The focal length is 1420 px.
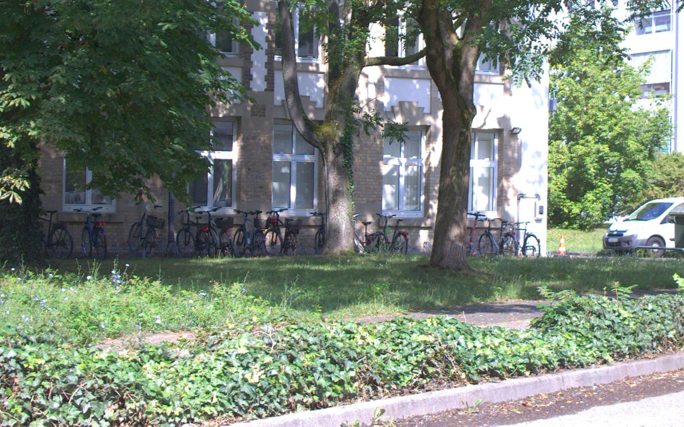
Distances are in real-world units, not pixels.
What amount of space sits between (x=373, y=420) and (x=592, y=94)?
4447 cm

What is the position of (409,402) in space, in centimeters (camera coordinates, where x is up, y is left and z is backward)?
(-117, -42, -890)

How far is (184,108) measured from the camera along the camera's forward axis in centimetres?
1936

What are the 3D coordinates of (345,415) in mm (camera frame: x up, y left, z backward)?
(-1186, -22, -8417)

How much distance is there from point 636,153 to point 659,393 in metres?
42.3

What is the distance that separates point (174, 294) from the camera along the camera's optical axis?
48.1ft

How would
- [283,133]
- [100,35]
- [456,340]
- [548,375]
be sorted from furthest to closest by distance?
[283,133], [100,35], [548,375], [456,340]

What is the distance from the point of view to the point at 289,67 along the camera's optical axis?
3377cm

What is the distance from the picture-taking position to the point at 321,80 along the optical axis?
3418cm

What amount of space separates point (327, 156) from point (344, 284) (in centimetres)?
1661

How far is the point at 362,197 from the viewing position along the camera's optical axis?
28152 mm

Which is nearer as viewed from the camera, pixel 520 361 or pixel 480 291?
pixel 520 361

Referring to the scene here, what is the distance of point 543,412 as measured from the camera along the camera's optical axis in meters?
9.49

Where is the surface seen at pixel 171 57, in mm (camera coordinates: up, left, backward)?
(2060, 2254, -18871)

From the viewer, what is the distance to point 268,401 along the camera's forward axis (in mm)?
8159

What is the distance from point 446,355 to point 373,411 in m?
1.08

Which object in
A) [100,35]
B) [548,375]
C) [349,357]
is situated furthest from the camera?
[100,35]

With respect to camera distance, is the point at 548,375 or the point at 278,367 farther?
the point at 548,375

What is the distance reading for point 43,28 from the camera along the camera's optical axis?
60.5 ft

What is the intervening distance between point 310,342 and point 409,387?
90 cm

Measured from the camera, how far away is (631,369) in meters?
11.3

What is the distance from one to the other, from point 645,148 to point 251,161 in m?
23.0

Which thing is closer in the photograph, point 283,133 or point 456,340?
point 456,340
